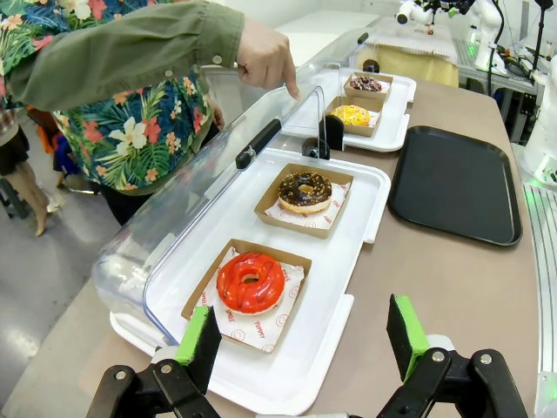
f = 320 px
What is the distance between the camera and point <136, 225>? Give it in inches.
Around 13 inches
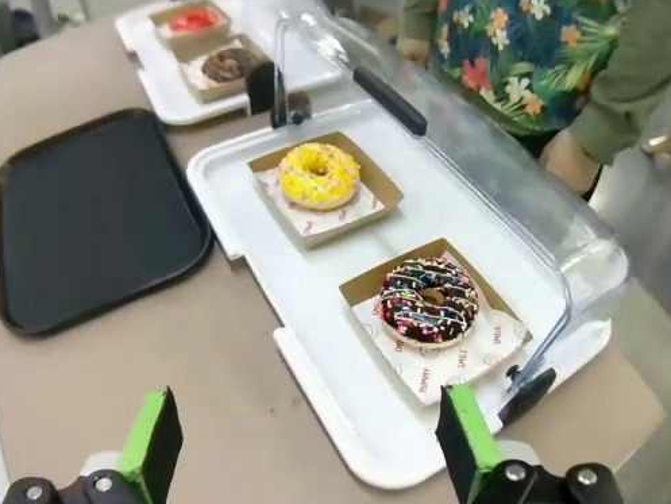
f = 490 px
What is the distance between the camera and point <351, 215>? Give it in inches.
Around 21 inches
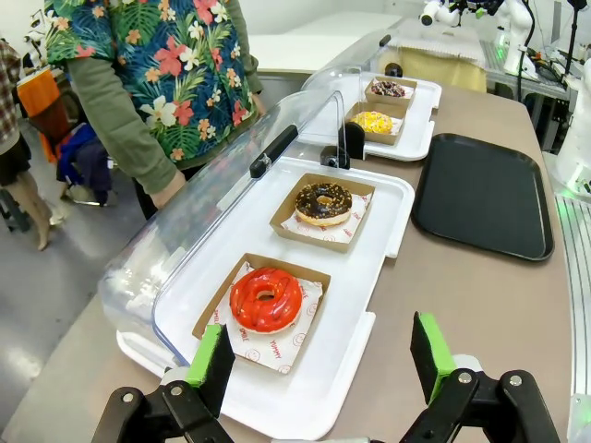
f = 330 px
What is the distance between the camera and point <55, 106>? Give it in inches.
Around 75 inches
